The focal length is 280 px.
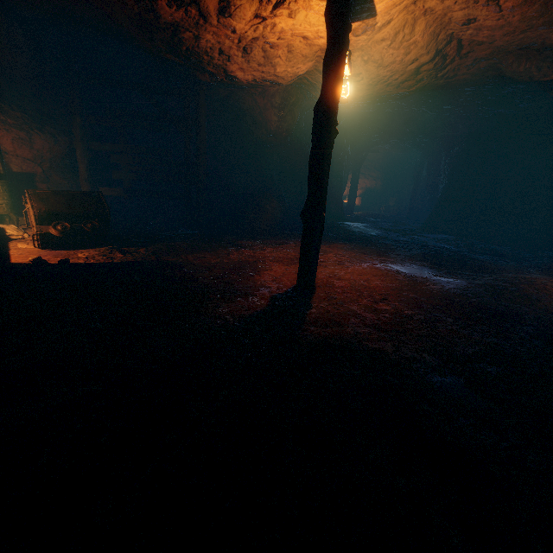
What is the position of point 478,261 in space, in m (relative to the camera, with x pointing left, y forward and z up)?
(-5.91, 8.09, 0.44)

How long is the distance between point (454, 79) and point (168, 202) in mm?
9797

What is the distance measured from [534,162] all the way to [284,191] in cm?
1077

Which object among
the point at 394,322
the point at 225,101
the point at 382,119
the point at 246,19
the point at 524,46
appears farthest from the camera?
the point at 382,119

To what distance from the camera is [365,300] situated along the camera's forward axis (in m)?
5.07

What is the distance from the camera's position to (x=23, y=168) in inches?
326

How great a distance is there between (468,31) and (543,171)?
9700 mm

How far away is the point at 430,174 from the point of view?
54.6 ft

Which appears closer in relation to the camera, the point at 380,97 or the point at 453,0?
the point at 453,0

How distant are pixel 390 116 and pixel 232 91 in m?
7.66

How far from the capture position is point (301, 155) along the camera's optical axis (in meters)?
12.0

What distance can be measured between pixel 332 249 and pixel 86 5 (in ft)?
25.8

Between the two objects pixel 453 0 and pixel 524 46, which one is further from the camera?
pixel 524 46

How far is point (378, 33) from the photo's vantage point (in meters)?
6.07

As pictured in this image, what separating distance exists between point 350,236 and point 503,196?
744 centimetres

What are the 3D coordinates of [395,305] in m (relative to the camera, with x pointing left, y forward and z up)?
(-2.13, 4.96, -0.52)

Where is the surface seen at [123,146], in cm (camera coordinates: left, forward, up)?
(481, 866, 407)

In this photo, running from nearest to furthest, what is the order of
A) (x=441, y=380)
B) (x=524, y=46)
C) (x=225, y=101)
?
(x=441, y=380) → (x=524, y=46) → (x=225, y=101)

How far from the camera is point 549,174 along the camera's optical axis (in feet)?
39.4

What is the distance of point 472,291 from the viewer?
5.68m

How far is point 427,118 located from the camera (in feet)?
40.5

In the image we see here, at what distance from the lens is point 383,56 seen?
21.8ft

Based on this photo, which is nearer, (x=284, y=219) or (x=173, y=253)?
(x=173, y=253)
